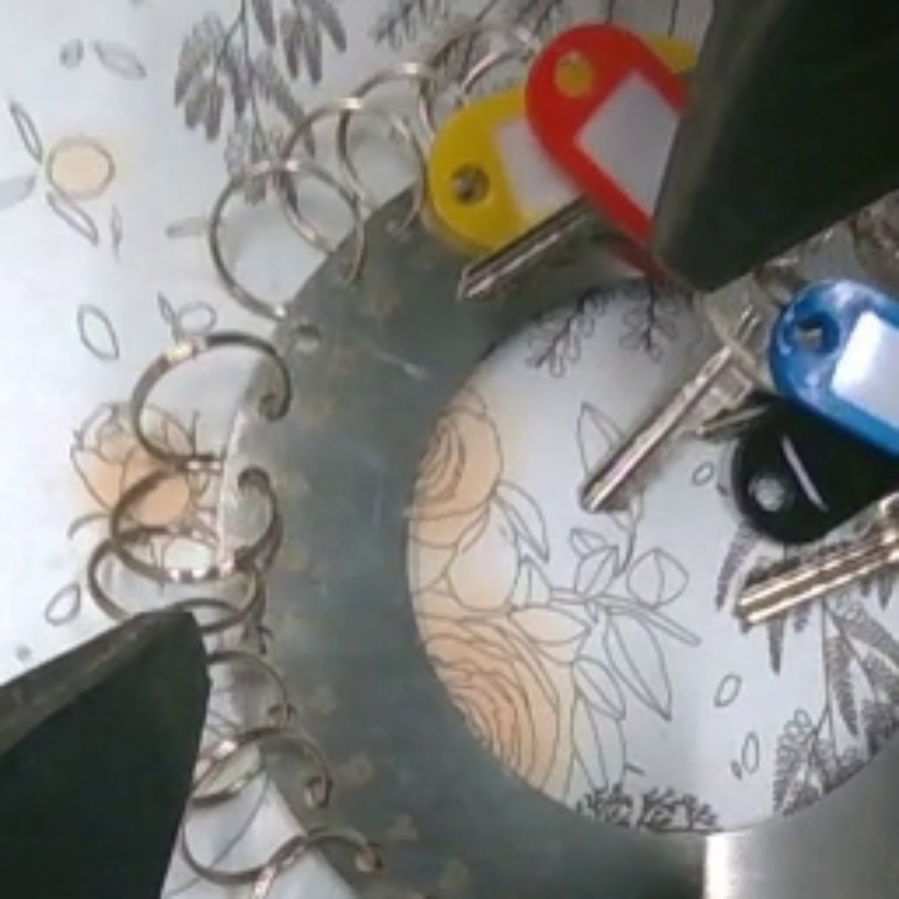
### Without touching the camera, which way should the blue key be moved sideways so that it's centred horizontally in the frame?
left

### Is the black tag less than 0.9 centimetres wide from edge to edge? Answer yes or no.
no

